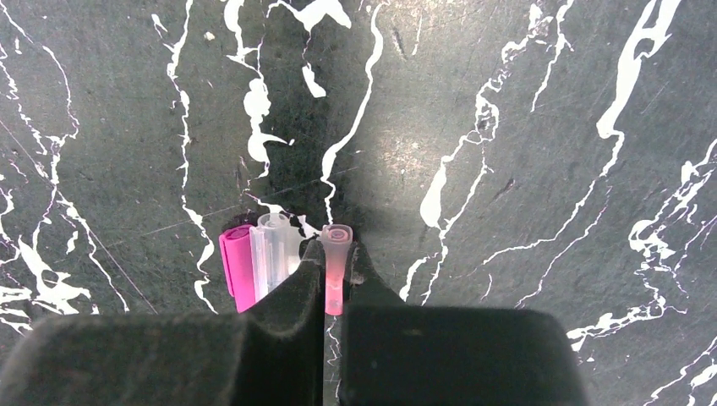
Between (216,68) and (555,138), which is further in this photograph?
(555,138)

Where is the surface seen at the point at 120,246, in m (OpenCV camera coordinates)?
(-0.094, 0.016, 0.143)

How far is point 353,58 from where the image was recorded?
116 mm

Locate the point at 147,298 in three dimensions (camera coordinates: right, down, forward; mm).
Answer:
(-91, 39, 157)

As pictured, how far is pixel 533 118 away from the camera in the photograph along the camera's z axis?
0.131m

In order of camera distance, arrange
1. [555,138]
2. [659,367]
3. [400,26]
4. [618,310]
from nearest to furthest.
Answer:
1. [400,26]
2. [555,138]
3. [618,310]
4. [659,367]

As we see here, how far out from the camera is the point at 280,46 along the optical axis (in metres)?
0.113

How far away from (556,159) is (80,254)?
19.0 centimetres

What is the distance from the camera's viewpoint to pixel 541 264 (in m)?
0.166

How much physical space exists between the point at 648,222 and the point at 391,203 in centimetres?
11.6

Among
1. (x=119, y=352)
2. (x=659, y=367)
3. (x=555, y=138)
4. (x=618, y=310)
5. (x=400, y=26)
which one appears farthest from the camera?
(x=659, y=367)

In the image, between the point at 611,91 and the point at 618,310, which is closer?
the point at 611,91

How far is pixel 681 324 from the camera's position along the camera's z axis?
196 mm

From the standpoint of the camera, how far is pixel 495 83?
0.124 metres

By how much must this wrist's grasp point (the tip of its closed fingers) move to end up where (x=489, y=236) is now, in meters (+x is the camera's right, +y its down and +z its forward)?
(0.063, -0.005, 0.007)

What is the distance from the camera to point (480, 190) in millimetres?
144

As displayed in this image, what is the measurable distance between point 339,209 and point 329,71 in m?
0.051

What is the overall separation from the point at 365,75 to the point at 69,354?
107mm

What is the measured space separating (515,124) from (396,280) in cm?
8.1

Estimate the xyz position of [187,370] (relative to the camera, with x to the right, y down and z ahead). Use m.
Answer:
(-0.015, 0.014, 0.031)

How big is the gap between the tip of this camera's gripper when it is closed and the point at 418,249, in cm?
3.4

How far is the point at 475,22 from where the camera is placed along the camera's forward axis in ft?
0.374

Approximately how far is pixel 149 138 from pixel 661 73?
0.179 m

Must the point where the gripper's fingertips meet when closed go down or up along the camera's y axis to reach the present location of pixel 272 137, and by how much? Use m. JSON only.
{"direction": "up", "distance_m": 0.042}

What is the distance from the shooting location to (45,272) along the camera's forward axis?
0.146 m

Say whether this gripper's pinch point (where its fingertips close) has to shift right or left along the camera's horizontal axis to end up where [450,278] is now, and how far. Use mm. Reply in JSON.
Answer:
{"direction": "right", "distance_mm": 49}
